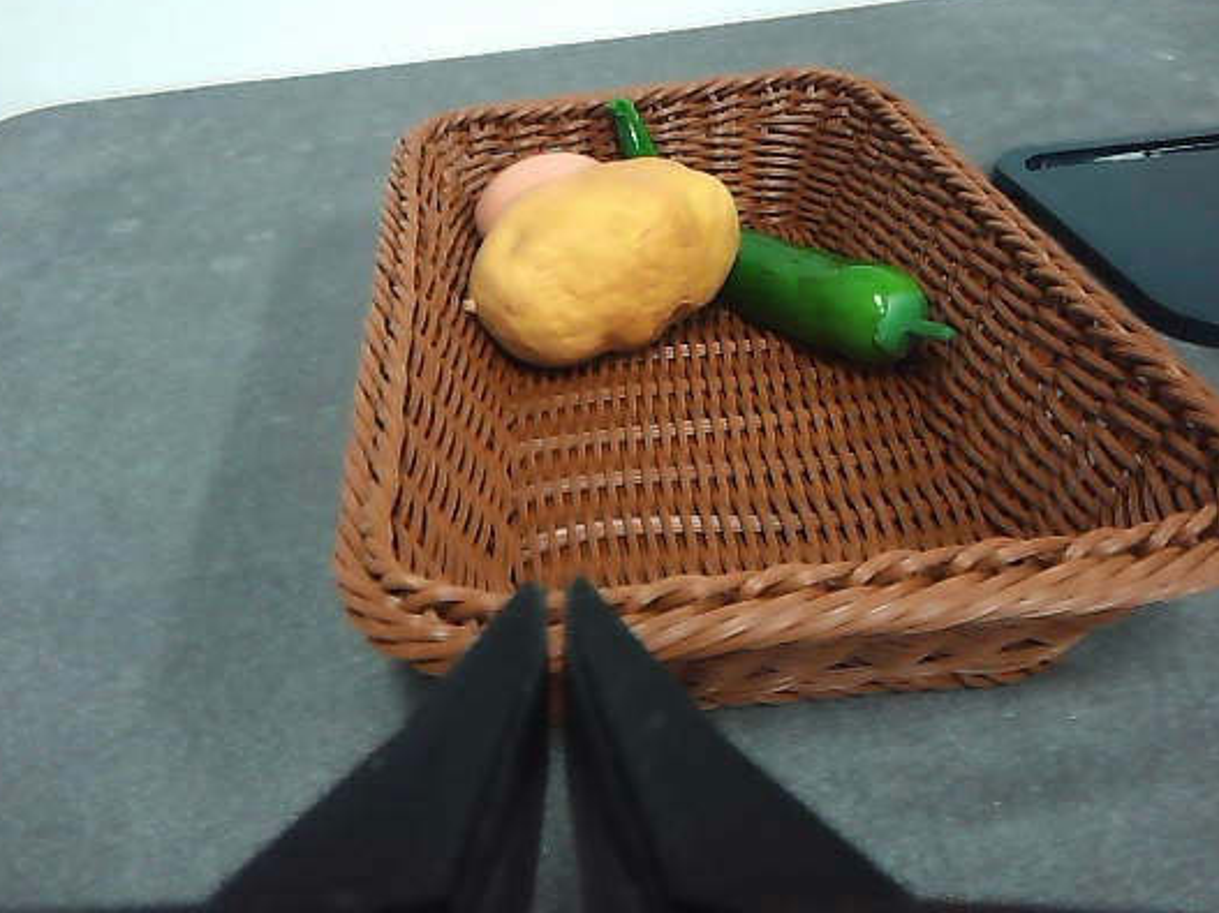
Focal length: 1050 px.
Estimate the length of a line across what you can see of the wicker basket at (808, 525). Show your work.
Physical size ≈ 19.2 cm
Opposite edges: (355, 417), (1174, 356)
Size in the image = √((1174 - 355)² + (417 - 356)²) = 821 px
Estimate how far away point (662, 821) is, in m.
0.074
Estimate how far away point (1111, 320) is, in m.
0.260
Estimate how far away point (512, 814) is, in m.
0.091
